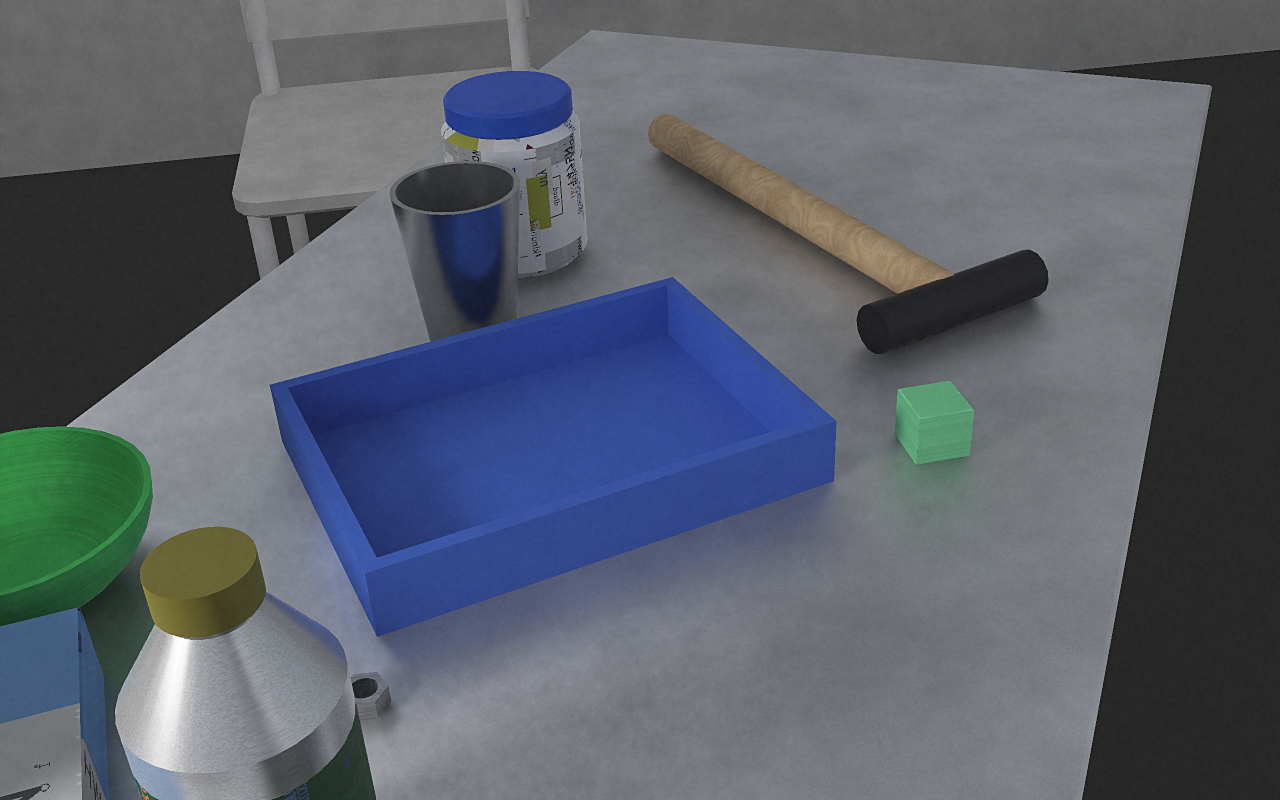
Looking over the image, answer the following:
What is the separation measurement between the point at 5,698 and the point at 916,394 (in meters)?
0.397

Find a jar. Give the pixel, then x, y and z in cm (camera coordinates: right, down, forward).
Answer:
[531, 146], at (-6.0, -14.0, 76.5)

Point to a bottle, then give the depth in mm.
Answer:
(236,686), 363 mm

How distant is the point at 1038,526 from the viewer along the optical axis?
59.6 cm

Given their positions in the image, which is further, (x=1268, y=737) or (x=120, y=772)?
(x=1268, y=737)

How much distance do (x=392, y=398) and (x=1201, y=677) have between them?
1262 mm

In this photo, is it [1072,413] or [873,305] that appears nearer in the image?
[1072,413]

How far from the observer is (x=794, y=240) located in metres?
0.838

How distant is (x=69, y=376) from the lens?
2.316 metres

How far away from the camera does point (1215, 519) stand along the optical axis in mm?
1868

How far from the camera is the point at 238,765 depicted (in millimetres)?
363

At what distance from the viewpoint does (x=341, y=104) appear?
204.1cm

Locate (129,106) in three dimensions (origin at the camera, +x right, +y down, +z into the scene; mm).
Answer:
(-1114, -640, 3020)

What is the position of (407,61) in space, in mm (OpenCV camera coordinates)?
(-515, -750, 3066)

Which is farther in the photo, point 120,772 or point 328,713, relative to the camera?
point 120,772

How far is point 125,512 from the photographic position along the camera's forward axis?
23.84 inches

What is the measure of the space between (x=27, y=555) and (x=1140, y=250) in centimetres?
61.5

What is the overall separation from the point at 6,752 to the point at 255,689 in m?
0.150

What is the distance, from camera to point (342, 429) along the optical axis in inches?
26.70
